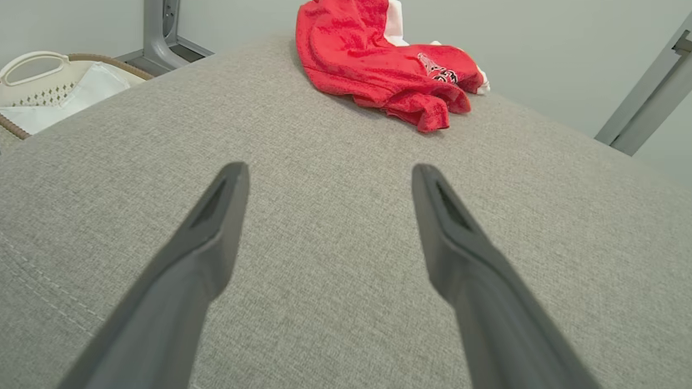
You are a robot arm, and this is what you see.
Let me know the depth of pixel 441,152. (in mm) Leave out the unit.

344

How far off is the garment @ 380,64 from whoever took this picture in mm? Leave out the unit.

354

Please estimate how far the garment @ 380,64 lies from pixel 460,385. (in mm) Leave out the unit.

254

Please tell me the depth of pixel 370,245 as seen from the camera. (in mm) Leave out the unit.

252

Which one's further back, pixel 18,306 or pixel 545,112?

pixel 545,112

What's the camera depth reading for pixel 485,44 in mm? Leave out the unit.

753

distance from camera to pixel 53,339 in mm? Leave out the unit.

195

